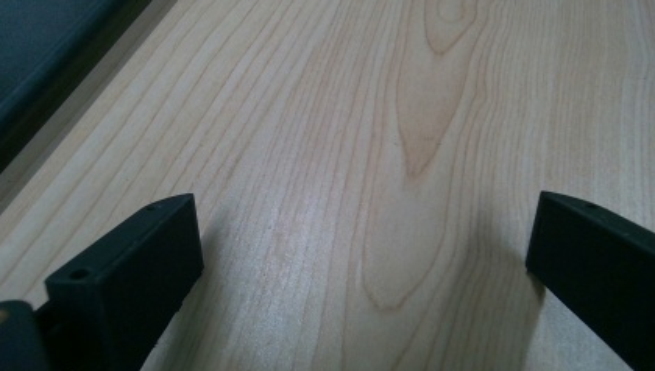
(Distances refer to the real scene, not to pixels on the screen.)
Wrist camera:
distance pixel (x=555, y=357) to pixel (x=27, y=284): 6.8 in
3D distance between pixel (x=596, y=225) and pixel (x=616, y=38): 6.1 in
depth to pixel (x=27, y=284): 4.4 in
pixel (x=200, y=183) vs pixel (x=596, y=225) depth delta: 2.3 in
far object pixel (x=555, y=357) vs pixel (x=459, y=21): Pixel (x=459, y=21)
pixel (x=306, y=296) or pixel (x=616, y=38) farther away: Pixel (x=616, y=38)
